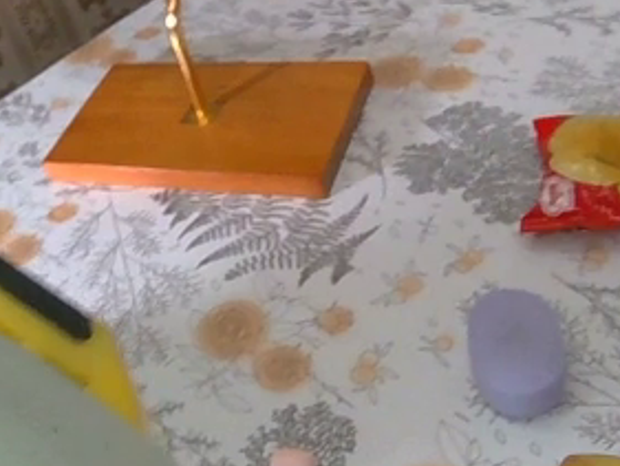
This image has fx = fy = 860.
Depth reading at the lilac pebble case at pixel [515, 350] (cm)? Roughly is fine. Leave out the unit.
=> 40
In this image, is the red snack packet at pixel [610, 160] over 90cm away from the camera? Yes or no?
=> No.
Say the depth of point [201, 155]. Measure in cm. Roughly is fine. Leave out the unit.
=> 56
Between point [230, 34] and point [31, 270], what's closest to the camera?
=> point [31, 270]
